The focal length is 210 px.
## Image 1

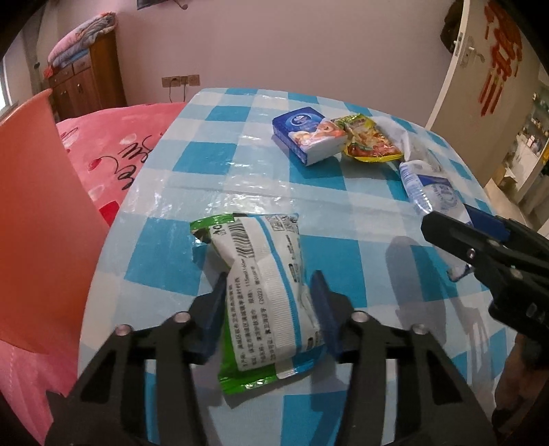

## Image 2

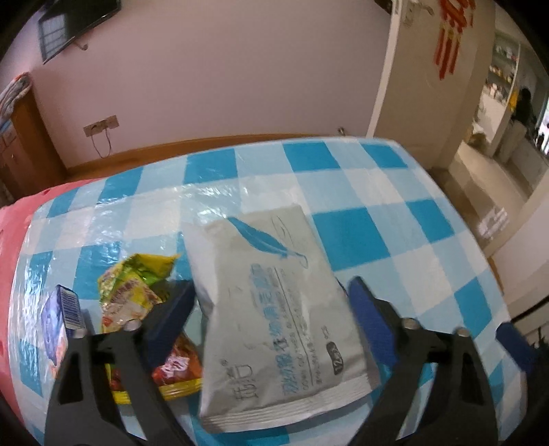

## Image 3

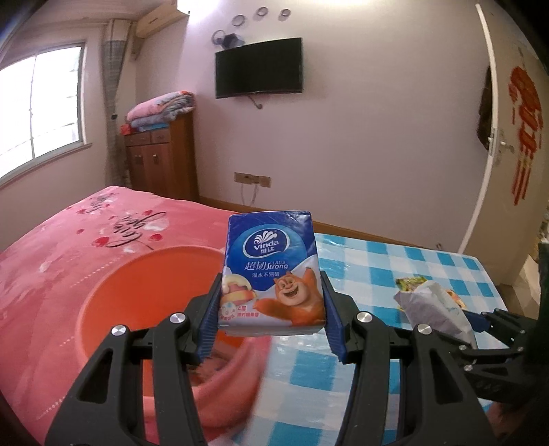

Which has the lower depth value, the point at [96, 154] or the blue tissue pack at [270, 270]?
The blue tissue pack at [270, 270].

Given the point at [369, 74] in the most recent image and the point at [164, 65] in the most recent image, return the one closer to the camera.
That's the point at [369, 74] in the most recent image.

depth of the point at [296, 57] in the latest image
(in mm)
1064 mm from the camera.

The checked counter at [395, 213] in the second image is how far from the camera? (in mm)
185 mm from the camera.

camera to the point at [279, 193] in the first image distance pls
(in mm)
Estimated at 179 mm.

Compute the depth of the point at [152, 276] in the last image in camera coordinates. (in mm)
I'd estimate 260 mm.

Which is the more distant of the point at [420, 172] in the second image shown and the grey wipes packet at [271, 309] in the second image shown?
The point at [420, 172] in the second image shown, I'd say.

